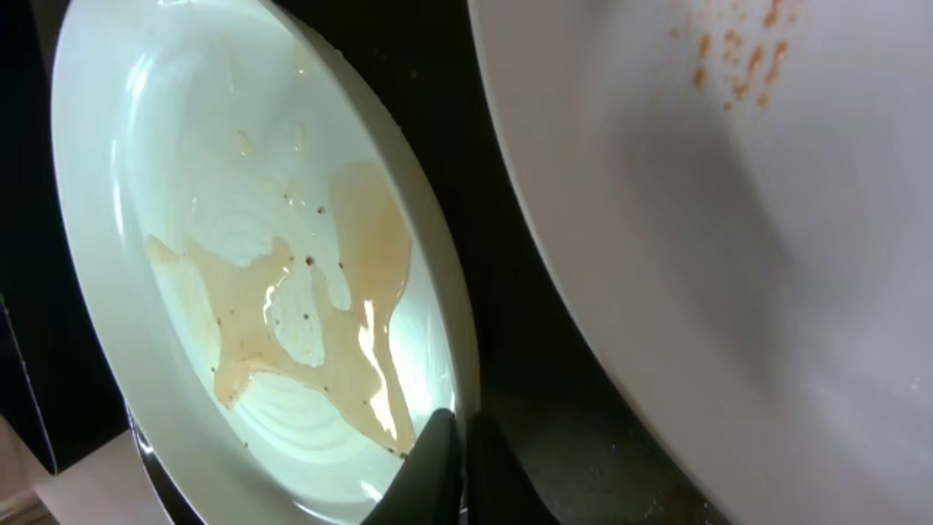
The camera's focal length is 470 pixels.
Lining up the fingers on the top plate at pixel (726, 204) means moving them 4.1 cm to the right and 4.8 cm up.
The camera is separated from the top plate at pixel (726, 204) by 7.3 cm.
